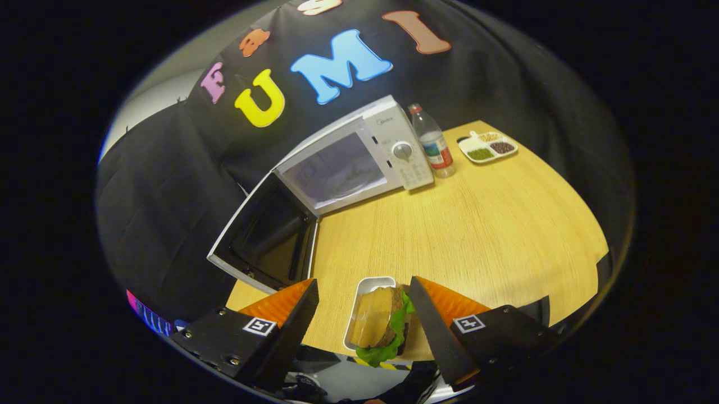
<question>Which is at a greater distance from the camera, the spot at (415, 262) or the spot at (456, 149)?</question>
<answer>The spot at (456, 149).</answer>
<question>Is the distance from the camera to the spot at (419, 302) greater than the distance to the spot at (509, 244)?</question>
<answer>No.</answer>
<question>Work out which of the spot at (226, 228) and the spot at (344, 175) is closer to the camera.</question>
<answer>The spot at (226, 228).</answer>
<question>If I drew a straight line from the spot at (226, 228) to the spot at (344, 175), how long would it be?</question>
<answer>38.2 cm.</answer>
<question>Distance of the spot at (332, 139) from the lens?</question>
<answer>39.4 cm.</answer>
